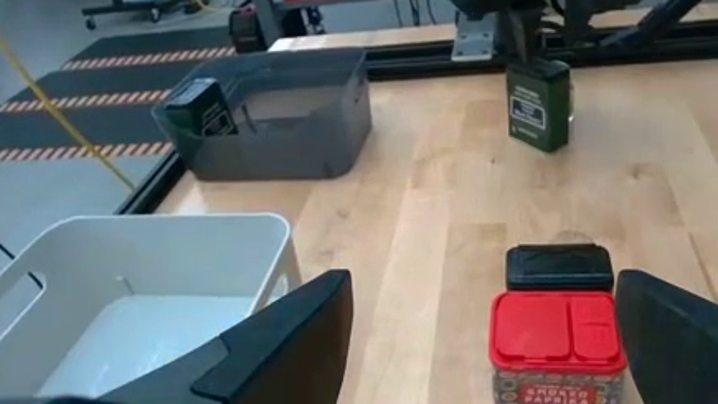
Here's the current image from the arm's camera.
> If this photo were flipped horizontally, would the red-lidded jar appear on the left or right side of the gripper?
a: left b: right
a
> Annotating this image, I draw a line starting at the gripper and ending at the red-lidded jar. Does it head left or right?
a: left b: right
b
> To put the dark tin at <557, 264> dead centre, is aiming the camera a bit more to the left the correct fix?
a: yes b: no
b
